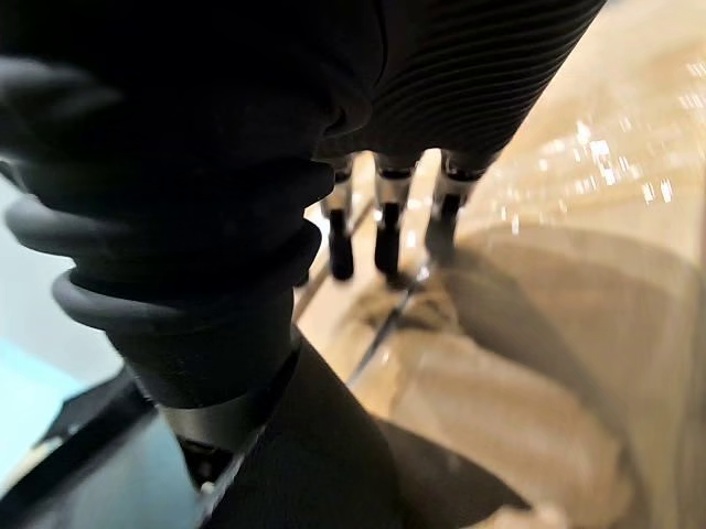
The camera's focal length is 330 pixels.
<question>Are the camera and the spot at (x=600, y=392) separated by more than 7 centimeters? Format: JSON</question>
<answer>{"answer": true}</answer>
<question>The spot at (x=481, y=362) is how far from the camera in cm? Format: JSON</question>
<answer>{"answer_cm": 13.6}</answer>
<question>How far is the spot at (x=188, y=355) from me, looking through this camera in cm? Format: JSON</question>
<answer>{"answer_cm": 6.8}</answer>
